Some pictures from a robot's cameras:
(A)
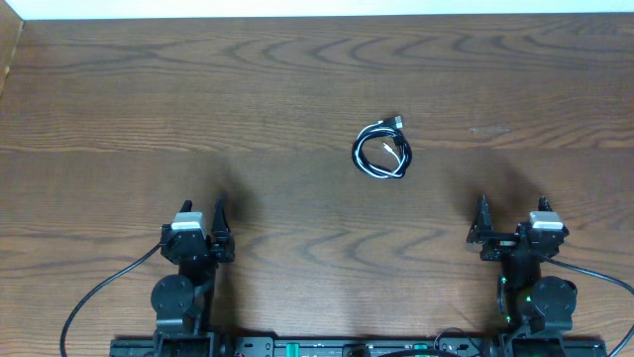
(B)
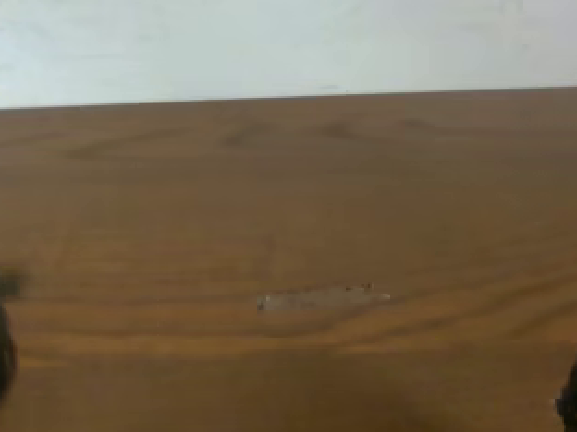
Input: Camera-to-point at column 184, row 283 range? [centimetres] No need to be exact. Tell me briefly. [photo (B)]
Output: 37 cm.
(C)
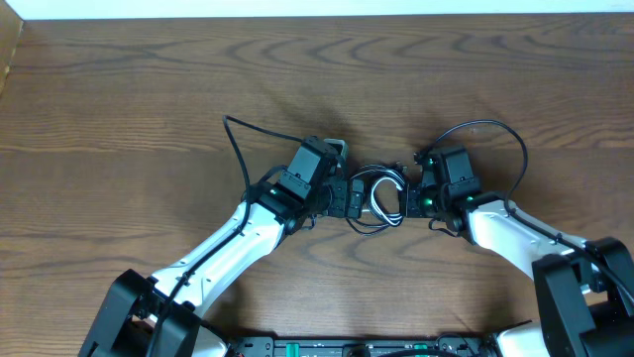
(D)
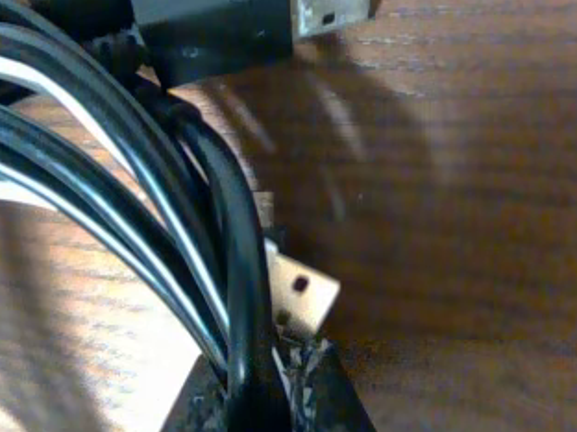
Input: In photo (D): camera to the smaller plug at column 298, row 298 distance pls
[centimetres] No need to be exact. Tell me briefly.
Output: It's roughly 9 cm from the lens.
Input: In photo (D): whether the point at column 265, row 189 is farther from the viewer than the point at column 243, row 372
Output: yes
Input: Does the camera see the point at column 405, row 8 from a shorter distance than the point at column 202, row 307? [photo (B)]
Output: no
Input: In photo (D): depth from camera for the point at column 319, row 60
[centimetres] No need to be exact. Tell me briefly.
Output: I'd estimate 10 cm.
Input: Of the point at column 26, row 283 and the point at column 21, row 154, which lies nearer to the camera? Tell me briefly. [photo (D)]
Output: the point at column 21, row 154
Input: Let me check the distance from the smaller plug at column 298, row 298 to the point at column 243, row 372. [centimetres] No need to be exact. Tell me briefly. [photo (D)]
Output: I'd say 2 cm.
